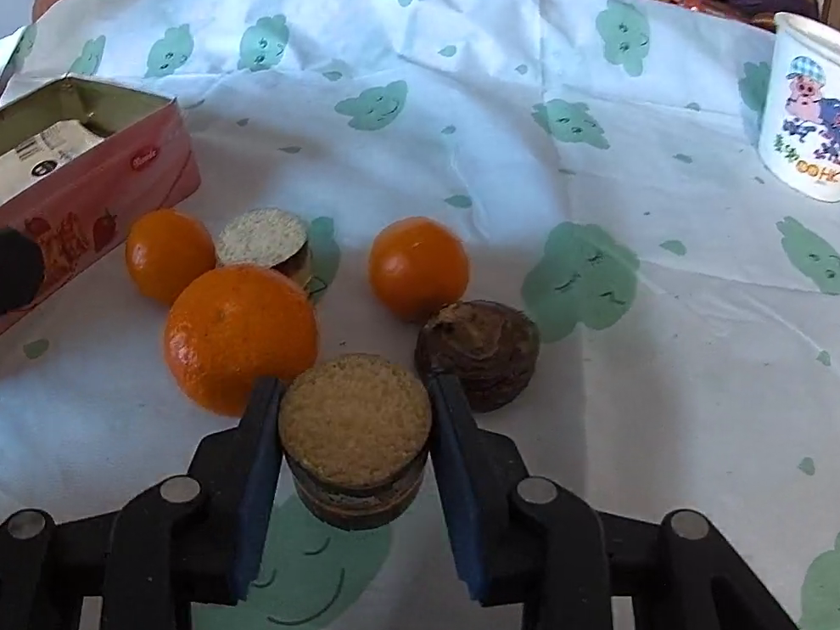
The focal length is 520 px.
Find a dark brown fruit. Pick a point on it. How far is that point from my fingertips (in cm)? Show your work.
Where the fingertips would meet: pixel (357, 400), depth ≈ 12.9 cm
Dark brown fruit: pixel (484, 344), depth ≈ 14.6 cm
Forward = object depth - fingertip depth = 14.6 - 12.9 = 1.7 cm
Right of the fingertips ≈ 3.7 cm
Down from the fingertips ≈ -1.1 cm
Distance = sqrt(forward^2 + right^2 + down^2) = sqrt(1.7^2 + 3.7^2 + (-1.1)^2) = 4.2 cm
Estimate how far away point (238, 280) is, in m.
0.148
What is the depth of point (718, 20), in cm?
31.3
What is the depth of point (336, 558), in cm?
12.0
